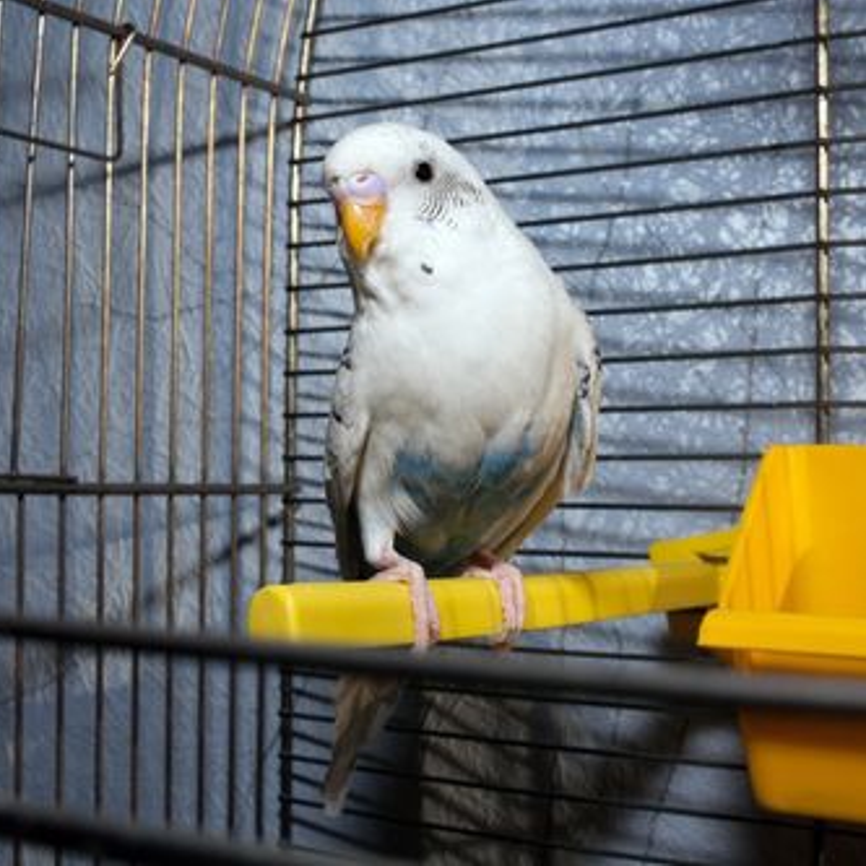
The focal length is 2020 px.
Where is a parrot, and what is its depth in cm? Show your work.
Location: (443, 393)
Edges: (339, 810), (448, 144)
Size in the image = sqrt((448 - 339)^2 + (810 - 144)^2) = 675 px
Actual size ≈ 16.5 cm
Distance = focal length * actual size / size in the image = 2020 * 16.5 / 675 = 49.4 cm
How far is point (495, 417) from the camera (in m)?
0.482
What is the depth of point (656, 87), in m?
0.579
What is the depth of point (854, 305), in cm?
54.6
